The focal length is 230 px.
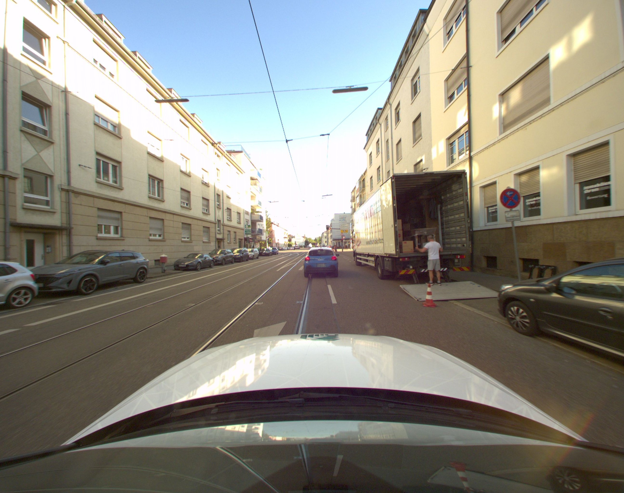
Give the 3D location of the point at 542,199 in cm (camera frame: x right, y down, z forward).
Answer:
(737, -147, 759)

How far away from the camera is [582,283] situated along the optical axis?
3315 millimetres

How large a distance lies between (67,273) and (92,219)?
6.58 m

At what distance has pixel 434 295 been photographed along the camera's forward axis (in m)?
6.95

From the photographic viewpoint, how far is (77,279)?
27.8 ft

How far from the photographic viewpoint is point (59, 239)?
11.4 metres

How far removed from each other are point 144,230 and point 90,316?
13.8 metres

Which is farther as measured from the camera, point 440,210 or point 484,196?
point 484,196

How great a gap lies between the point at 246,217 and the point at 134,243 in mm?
26722

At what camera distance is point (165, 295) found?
798cm

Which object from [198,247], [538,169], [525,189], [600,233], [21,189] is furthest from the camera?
[198,247]

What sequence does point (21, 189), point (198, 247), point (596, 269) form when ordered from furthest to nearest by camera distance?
point (198, 247) → point (21, 189) → point (596, 269)

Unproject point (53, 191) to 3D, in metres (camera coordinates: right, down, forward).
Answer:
(-12.77, -2.59, 11.34)

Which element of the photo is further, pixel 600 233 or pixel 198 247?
pixel 198 247

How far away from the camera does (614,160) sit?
5.73 meters

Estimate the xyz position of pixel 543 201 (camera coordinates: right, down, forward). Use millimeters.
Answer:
(7357, -1391, 7561)

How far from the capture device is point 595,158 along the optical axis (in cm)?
631

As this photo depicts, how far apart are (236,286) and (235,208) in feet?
95.9

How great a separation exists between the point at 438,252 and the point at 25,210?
17141mm

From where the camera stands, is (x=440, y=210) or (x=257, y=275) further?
(x=257, y=275)

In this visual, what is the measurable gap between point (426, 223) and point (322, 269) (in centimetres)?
509

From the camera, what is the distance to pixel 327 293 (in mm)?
7674

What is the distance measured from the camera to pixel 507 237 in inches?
354
